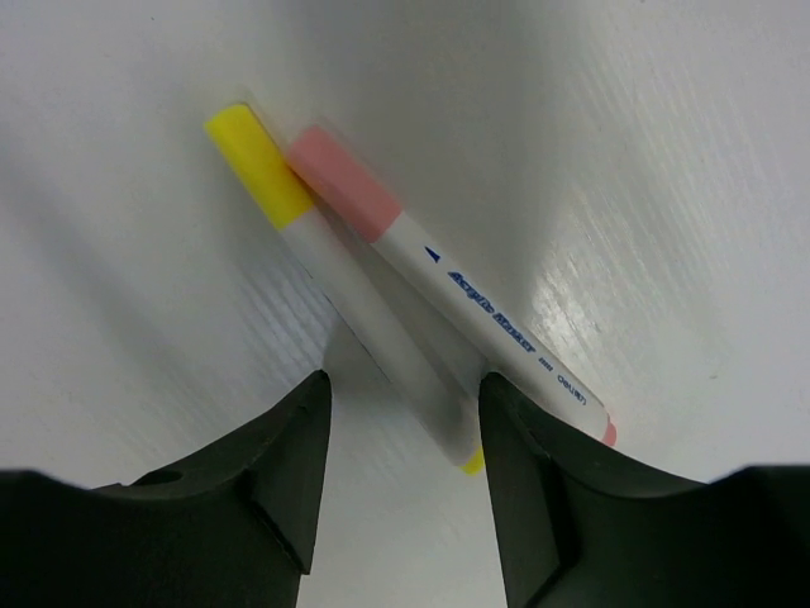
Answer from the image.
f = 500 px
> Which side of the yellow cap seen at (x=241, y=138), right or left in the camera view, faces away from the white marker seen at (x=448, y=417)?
Left
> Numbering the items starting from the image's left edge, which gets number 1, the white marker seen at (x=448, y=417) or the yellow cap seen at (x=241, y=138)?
The yellow cap
